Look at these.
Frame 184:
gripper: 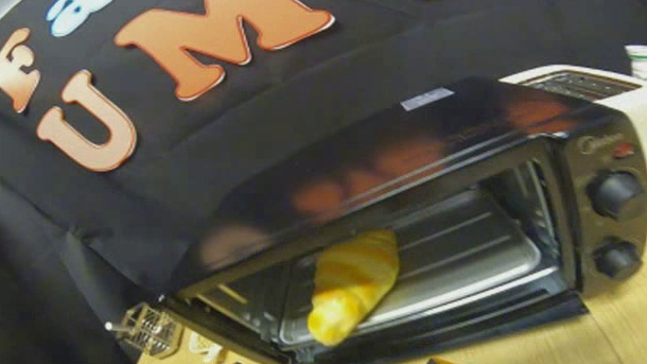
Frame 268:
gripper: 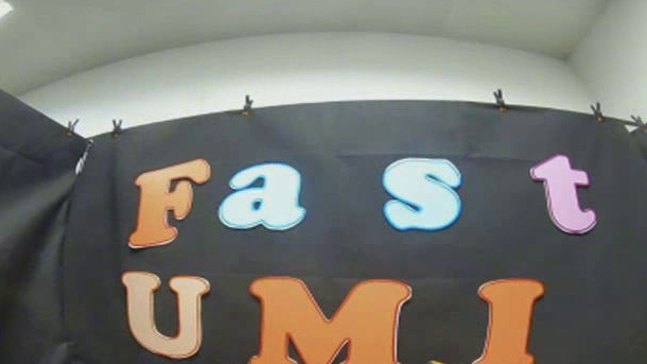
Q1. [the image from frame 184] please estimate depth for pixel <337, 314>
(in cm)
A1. 24.2 centimetres

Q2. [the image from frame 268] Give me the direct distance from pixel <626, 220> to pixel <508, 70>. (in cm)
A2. 190.9 centimetres

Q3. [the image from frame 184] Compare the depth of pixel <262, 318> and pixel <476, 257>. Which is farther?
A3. Pixel <262, 318>

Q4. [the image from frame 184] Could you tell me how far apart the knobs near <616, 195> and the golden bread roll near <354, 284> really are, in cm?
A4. 20.4 centimetres

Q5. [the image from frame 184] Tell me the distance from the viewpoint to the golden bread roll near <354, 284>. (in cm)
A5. 26.2 centimetres

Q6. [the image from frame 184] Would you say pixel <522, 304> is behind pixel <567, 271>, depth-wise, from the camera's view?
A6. Yep

